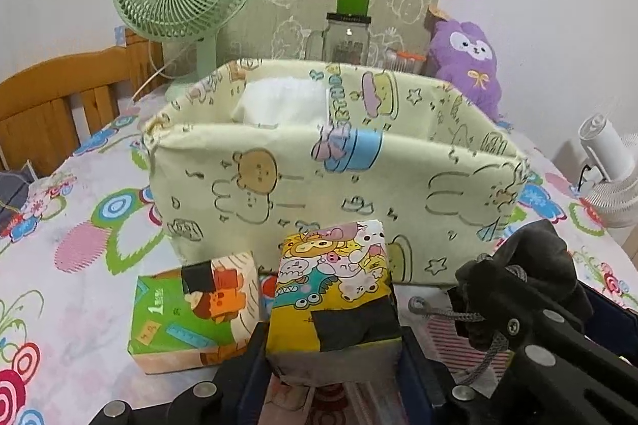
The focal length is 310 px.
Query: Depth estimate for the purple plush, please. Tell me briefly.
Result: Around 44.0 centimetres.
Query: Depth estimate for the cartoon tissue pack located at (x=335, y=323), please. Tell me briefly.
Result: Around 10.8 centimetres.
Query: Please work out how wide the cartoon tissue pack located at (x=335, y=323) is. Tell me briefly.
Result: Best guess: 4.6 centimetres.
Query: need distance the cartoon tissue pack located at (x=335, y=323) to the purple plush located at (x=462, y=57)
Tell me briefly.
Result: Straight line: 54.5 centimetres.
